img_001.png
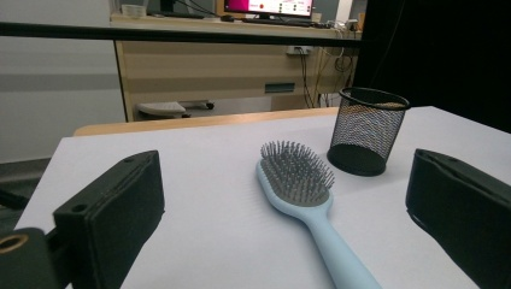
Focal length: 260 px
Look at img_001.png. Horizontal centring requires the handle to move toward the left.
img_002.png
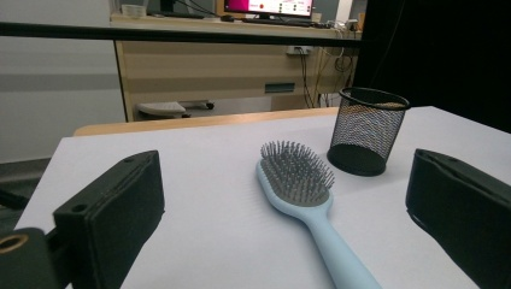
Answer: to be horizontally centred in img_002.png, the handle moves left.
